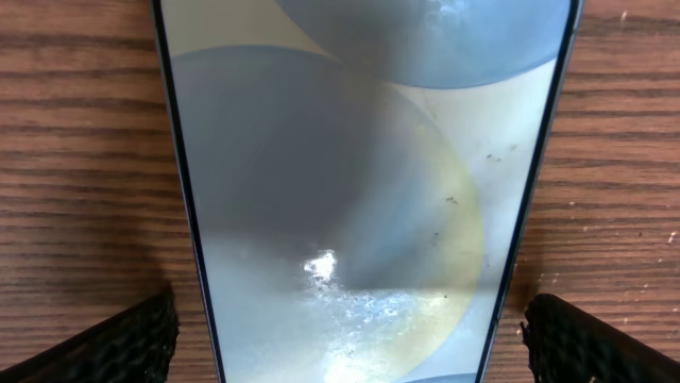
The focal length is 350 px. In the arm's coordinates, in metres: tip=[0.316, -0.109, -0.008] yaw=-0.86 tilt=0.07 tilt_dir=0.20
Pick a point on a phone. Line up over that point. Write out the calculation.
Phone: at (362, 107)
Where the gripper would land: (337, 314)
Gap right in the image ≈ 0.005 m
Gap up in the image ≈ 0.056 m
Image right, in the arm's axes = (cos(yaw), sin(yaw)) = (cos(-0.86), sin(-0.86)) = (0.652, -0.758)
Image up, in the arm's axes = (-sin(yaw), cos(yaw)) = (0.758, 0.652)
Move = gap right · image right + gap up · image up = 0.005 · (0.652, -0.758) + 0.056 · (0.758, 0.652) = (0.046, 0.033) m
New position = tip + move = (0.316, -0.109) + (0.046, 0.033) = (0.362, -0.076) m
Length of the move = √(0.046² + 0.033²) = 0.057 m
Already lined up (within 0.02 m)? 0.057 ≥ 0.02, so no
